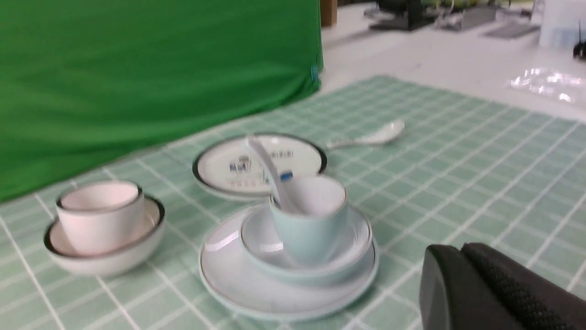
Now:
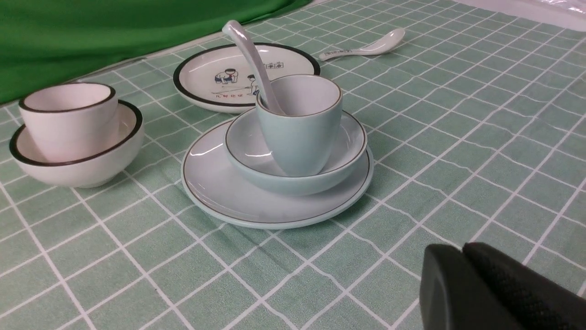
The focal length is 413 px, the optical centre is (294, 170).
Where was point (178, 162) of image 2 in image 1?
[195, 250]
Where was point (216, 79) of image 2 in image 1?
[231, 167]
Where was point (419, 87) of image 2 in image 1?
[420, 175]
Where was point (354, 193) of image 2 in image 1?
[361, 282]
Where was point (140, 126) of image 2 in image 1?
[162, 220]
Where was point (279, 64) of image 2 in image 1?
[289, 153]
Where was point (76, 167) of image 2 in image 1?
[105, 262]
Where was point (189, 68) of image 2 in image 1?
[206, 158]
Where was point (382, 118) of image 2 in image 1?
[385, 205]
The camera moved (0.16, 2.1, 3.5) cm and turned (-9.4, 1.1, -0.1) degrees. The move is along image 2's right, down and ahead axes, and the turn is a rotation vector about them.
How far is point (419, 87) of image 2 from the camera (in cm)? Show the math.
In image 1: (420, 175)
Lens distortion: small
Without the rotation = (420, 175) rotated by (9.4, -1.1, 0.1) degrees = (413, 107)
Disparity in y = 107 - 87 = 20 px
Pixels from centre = 107 - 170 = -63 px
Depth = (focal length · move down - pixels from centre · move ahead) / disparity = (413 · 2.1 - (-63) · 3.5) / 20 = (867.3 - (-220.5)) / 20 = 1087.8 / 20 = 54.4 cm
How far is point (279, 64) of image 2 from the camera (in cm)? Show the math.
In image 1: (289, 153)
Lens distortion: small
Without the rotation = (289, 153) rotated by (9.4, -1.1, 0.1) degrees = (281, 84)
Disparity in y = 84 - 64 = 20 px
Pixels from centre = 84 - 170 = -86 px
Depth = (focal length · move down - pixels from centre · move ahead) / disparity = (413 · 2.1 - (-86) · 3.5) / 20 = (867.3 - (-301)) / 20 = 1168.3 / 20 = 58.4 cm
